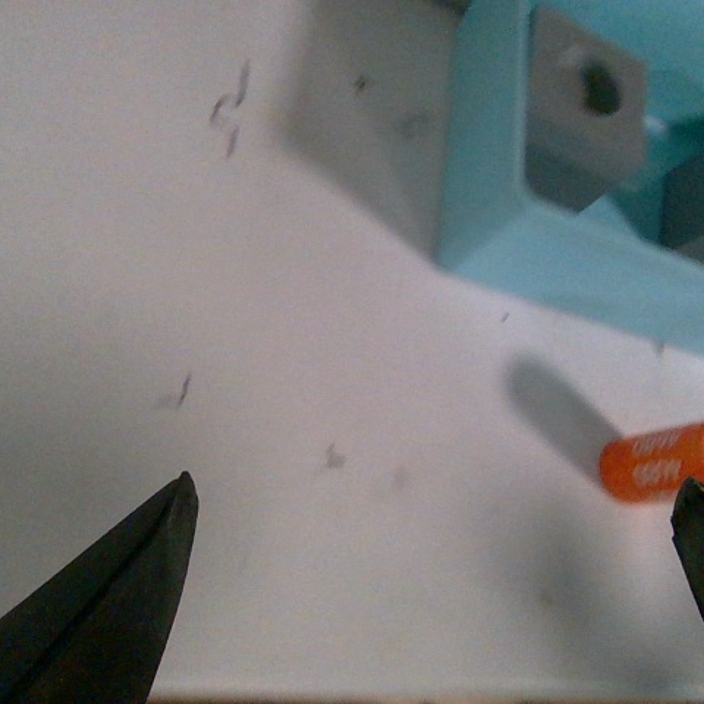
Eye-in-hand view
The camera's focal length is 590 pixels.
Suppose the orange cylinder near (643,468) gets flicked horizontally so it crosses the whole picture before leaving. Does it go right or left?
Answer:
left
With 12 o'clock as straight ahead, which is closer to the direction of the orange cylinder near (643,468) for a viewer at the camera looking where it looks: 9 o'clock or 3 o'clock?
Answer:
3 o'clock
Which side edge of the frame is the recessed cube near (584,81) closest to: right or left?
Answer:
right
